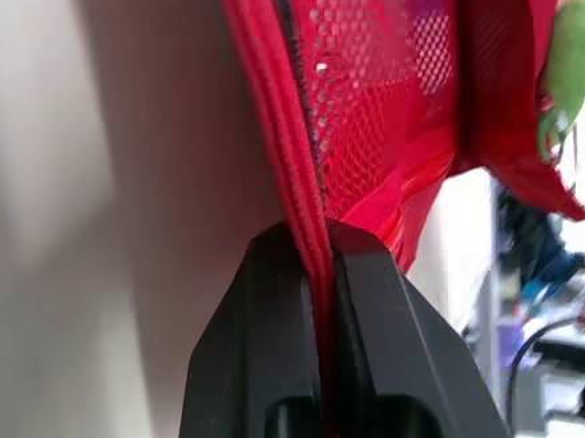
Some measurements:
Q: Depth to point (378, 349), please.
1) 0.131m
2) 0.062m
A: 2
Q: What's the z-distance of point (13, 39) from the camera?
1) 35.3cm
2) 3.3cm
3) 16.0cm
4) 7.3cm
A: 4
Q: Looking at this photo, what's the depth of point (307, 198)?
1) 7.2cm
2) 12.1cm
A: 1
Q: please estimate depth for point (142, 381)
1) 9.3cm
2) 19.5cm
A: 1
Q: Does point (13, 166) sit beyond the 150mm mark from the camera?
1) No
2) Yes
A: 1
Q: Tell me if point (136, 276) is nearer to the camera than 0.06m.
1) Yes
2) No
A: 2
